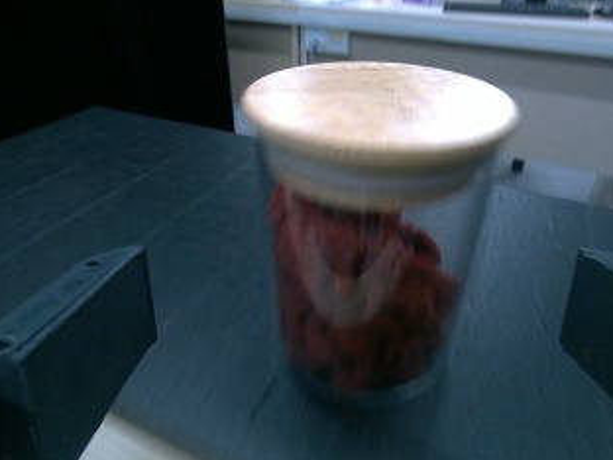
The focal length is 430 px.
Is pixel column 458, row 56 at less than 90 cm from the camera?
Answer:
No.
Estimate how far pixel column 278, row 30 lies from pixel column 458, row 56 in the physical scene.
Answer:
71 cm.
Pixel column 317, row 40 and pixel column 439, row 26: which is further from the camera?
Answer:
Pixel column 317, row 40.
Who's closer to the camera, pixel column 278, row 30 or pixel column 566, row 150?
Answer:
Pixel column 566, row 150.
So how far is pixel column 317, row 40 from pixel column 409, row 42?
Answer:
37 cm.
Tell me the distance between pixel column 566, row 150 and pixel column 352, row 42.
Answer:
86 cm.
Range to pixel column 409, row 42?
Answer:
151 cm.
Distance of pixel column 352, row 42 from the lens?
Answer:
162 cm.
